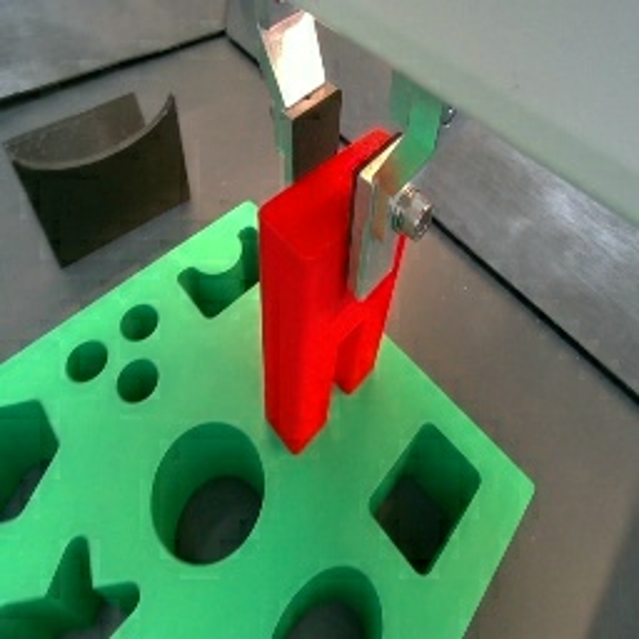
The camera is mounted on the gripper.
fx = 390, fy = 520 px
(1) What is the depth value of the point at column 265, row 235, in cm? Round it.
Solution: Around 13 centimetres.
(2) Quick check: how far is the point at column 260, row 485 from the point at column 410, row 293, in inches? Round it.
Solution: Around 7 inches.
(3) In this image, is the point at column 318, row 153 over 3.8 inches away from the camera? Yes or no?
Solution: Yes.
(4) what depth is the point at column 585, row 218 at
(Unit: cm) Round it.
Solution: Around 30 centimetres.
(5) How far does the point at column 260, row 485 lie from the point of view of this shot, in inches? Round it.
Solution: Around 8 inches.
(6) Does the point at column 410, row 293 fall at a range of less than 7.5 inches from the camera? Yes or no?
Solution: No.
